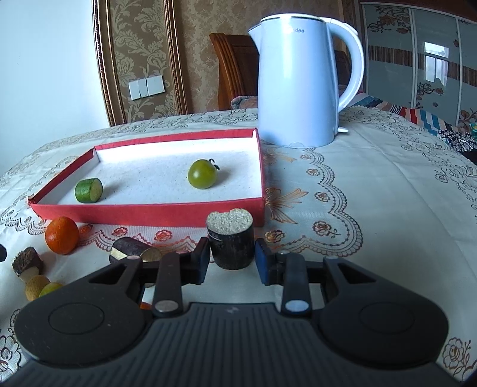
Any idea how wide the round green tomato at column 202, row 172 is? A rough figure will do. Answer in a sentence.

My estimate is 0.03 meters.

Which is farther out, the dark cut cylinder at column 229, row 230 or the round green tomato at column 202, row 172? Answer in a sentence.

The round green tomato is the farther one.

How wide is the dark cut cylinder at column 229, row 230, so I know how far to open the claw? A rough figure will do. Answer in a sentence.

My estimate is 0.03 meters.

